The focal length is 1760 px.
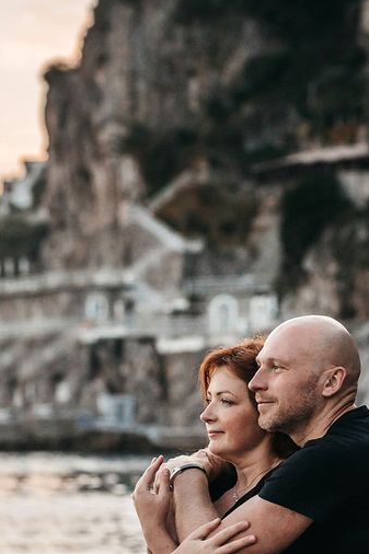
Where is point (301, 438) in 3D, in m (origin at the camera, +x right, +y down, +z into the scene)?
(0.36, 0.50, 5.46)

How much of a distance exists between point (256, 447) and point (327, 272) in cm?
6124

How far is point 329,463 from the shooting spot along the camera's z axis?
5139mm

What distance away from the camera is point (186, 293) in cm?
7412

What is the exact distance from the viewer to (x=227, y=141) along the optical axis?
7615 cm

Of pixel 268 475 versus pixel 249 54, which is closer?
pixel 268 475

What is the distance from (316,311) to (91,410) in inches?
671

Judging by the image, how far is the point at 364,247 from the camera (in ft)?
211

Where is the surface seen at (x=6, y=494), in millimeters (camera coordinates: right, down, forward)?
(-5135, 6255, 50666)

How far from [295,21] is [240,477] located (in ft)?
238

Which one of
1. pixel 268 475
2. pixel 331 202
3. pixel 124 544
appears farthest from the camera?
pixel 331 202

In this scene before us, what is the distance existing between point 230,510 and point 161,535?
0.24 metres

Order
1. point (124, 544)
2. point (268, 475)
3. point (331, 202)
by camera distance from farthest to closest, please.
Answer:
1. point (331, 202)
2. point (124, 544)
3. point (268, 475)

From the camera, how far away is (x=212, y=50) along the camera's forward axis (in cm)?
7917

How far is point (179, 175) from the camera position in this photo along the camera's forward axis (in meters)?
77.3

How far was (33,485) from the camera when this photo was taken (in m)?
55.0

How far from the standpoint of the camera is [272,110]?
76.7 meters

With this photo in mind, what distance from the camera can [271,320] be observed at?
223ft

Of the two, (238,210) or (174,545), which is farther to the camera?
(238,210)

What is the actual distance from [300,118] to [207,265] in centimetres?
747

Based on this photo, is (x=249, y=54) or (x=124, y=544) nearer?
(x=124, y=544)

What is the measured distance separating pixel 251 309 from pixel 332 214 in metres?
5.80

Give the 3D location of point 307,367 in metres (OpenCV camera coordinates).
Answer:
(0.37, 0.27, 5.29)
